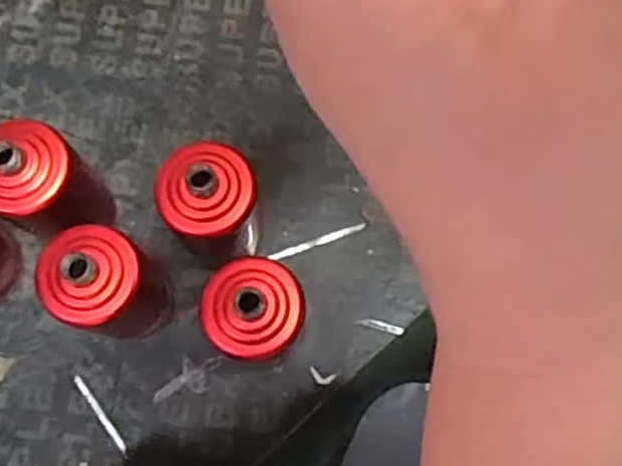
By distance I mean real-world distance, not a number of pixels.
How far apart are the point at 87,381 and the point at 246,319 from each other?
0.244 m

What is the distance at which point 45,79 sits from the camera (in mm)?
785

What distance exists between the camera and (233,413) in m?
0.704

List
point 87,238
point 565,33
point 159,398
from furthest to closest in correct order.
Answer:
point 159,398 > point 87,238 > point 565,33

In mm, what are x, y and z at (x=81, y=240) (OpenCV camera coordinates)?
(-181, 6, 575)

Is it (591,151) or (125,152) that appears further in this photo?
(125,152)

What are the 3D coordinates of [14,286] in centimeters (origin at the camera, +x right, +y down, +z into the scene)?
(-30.0, 5.4, 74.1)

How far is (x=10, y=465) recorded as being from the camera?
2.291 ft

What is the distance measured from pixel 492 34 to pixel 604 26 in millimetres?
16

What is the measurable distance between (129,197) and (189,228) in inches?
7.91

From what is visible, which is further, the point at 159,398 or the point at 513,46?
the point at 159,398

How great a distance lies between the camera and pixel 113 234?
58.3cm

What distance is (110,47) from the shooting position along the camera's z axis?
797 mm

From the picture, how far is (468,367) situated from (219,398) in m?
0.596

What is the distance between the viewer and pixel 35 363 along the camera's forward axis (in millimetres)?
721

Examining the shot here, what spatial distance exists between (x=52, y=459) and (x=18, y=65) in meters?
0.414

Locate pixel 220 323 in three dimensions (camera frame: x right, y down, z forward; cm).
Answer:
(-7.1, 7.1, 56.7)

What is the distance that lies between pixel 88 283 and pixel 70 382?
0.196m

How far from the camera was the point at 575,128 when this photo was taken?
0.353 feet

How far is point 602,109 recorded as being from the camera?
0.105 m

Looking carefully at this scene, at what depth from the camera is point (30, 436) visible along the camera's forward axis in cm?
70.2

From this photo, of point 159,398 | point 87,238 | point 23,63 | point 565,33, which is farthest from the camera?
point 23,63

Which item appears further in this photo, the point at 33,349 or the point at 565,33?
the point at 33,349
